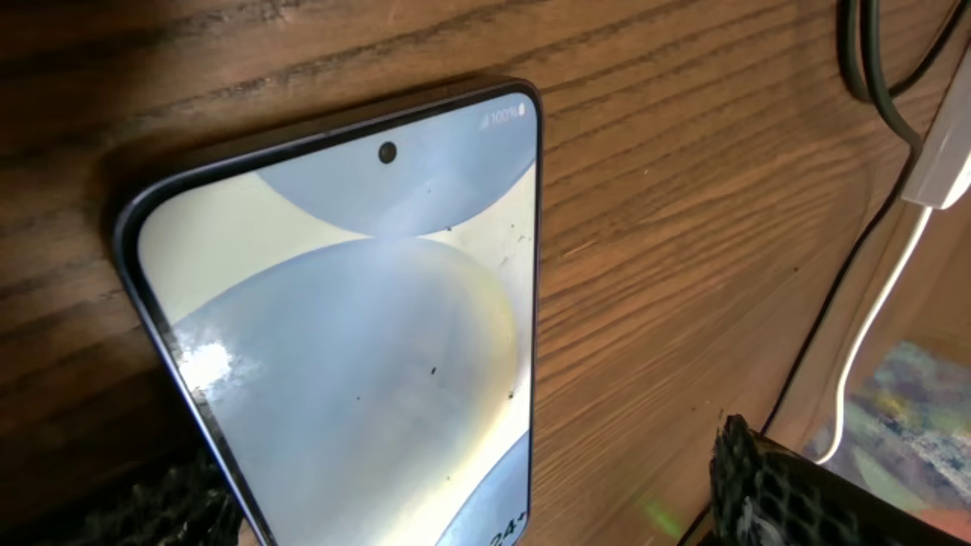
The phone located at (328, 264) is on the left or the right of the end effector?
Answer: Left.
